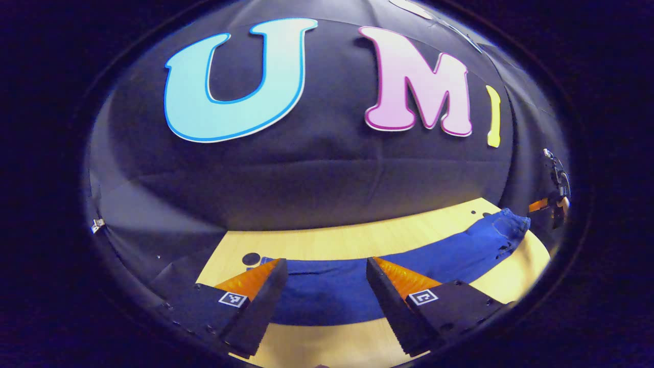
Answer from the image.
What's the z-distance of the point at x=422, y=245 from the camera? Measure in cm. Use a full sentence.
Seen from the camera, the point at x=422, y=245 lies at a depth of 37.8 cm.

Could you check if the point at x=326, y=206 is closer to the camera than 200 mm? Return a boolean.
false

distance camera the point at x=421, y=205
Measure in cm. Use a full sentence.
The point at x=421, y=205 sits 46.4 cm from the camera.

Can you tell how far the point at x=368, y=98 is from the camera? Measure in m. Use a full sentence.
The point at x=368, y=98 sits 0.255 m from the camera.

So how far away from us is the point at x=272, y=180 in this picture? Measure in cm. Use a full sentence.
The point at x=272, y=180 appears at a camera distance of 32.2 cm.

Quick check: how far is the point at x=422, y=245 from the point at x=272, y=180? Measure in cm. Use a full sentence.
The direct distance between the point at x=422, y=245 and the point at x=272, y=180 works out to 43.3 cm.

